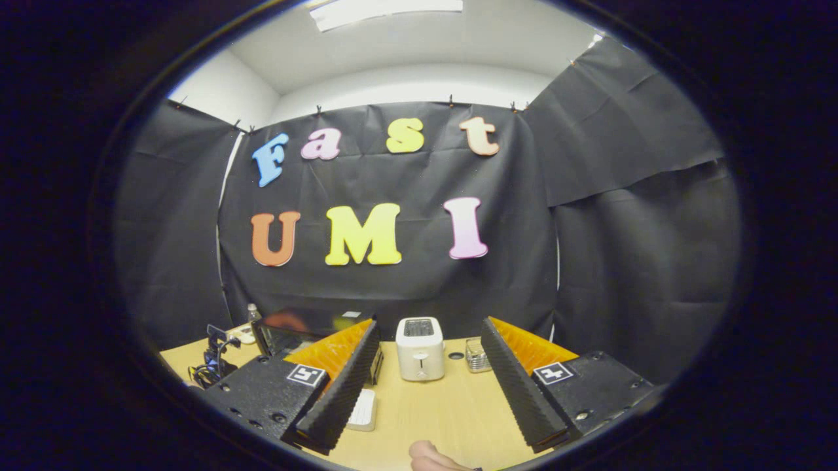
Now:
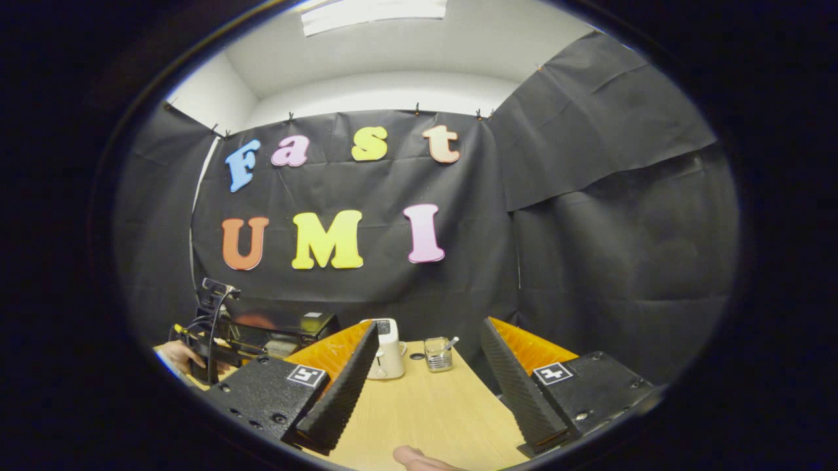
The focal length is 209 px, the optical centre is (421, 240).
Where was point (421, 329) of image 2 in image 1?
[462, 328]
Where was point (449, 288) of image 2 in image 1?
[489, 285]
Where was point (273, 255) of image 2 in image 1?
[305, 251]
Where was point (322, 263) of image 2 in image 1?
[358, 259]
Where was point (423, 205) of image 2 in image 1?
[464, 199]
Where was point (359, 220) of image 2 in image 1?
[397, 213]
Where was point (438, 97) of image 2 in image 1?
[471, 89]
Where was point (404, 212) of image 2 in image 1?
[445, 205]
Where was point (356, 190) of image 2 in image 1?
[393, 183]
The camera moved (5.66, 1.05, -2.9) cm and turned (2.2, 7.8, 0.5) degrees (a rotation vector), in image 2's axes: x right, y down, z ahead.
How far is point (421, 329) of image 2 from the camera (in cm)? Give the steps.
Match in image 1: (462, 328)
Lens distortion: too large to triangulate
Depth ≈ 87.1 cm
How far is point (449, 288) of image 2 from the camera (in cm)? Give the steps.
Match in image 1: (489, 285)
Lens distortion: too large to triangulate
Depth ≈ 91.2 cm
